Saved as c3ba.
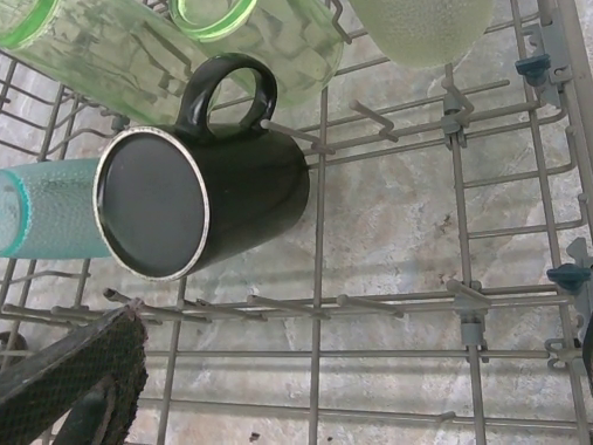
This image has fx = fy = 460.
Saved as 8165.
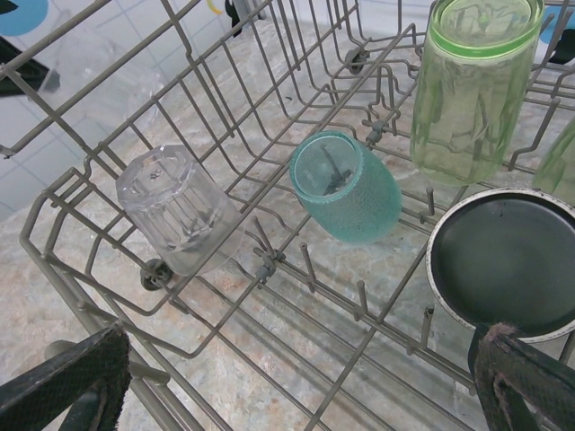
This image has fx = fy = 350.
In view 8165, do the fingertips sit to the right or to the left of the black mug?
left
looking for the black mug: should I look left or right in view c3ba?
left
